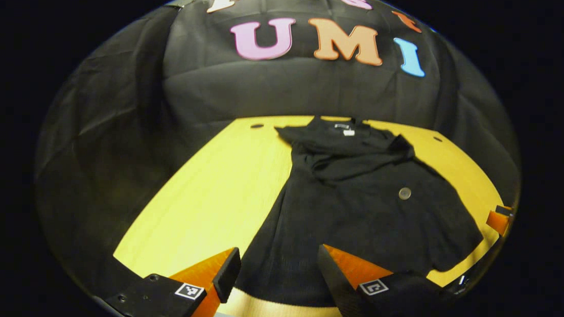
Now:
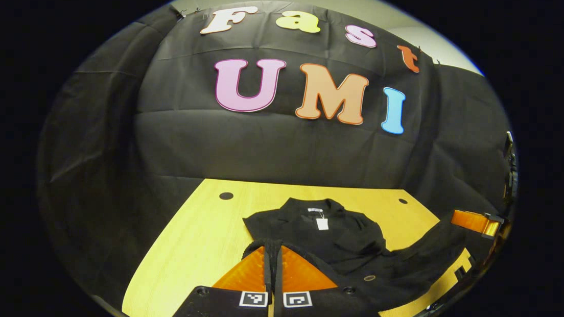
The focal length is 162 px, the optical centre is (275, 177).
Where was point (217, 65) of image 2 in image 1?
[232, 29]
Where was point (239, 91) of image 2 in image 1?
[258, 44]
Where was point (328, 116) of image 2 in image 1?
[347, 56]
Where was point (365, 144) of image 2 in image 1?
[389, 82]
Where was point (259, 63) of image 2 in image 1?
[270, 22]
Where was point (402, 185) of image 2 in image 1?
[436, 127]
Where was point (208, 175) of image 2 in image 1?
[238, 115]
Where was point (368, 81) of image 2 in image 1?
[376, 32]
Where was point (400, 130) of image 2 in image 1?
[421, 73]
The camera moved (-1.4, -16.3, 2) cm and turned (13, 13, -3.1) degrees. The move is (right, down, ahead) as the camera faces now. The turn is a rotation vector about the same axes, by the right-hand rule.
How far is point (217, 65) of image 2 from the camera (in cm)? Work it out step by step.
Same point in image 1: (232, 29)
Lens distortion: too large to triangulate
Depth ~ 51.6 cm
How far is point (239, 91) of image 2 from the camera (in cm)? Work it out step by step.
Same point in image 1: (258, 44)
Lens distortion: too large to triangulate
Depth ~ 57.9 cm
